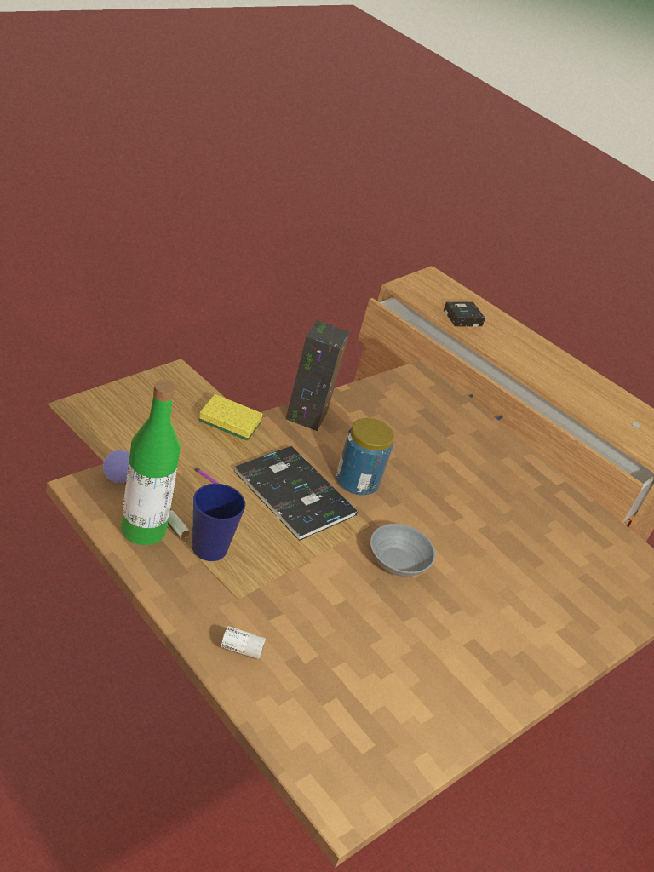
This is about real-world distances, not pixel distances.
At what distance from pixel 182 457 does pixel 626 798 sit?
1.499 m

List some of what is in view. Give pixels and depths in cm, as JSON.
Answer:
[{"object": "battery", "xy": [243, 642], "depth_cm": 149.1}, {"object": "book", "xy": [295, 492], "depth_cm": 179.4}]

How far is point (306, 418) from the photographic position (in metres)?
1.955

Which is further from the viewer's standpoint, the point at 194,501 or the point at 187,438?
the point at 187,438

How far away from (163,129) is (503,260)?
1.797 metres

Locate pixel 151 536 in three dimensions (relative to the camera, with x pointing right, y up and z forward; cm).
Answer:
(-28.6, -16.3, 162.5)

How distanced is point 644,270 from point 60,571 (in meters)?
3.392

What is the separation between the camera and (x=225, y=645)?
149.4 cm

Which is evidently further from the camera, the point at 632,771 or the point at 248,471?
the point at 632,771

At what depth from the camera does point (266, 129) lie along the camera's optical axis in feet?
17.072

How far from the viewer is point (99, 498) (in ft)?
5.561

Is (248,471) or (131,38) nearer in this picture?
(248,471)

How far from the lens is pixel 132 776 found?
225.3cm

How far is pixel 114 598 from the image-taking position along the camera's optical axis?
2.629 meters

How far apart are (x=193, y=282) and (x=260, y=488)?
226.9 cm

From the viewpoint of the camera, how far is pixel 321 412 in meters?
1.936

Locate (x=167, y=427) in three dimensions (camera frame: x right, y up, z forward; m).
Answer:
(-0.242, 0.012, 1.511)

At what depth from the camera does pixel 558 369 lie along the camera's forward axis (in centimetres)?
254.5
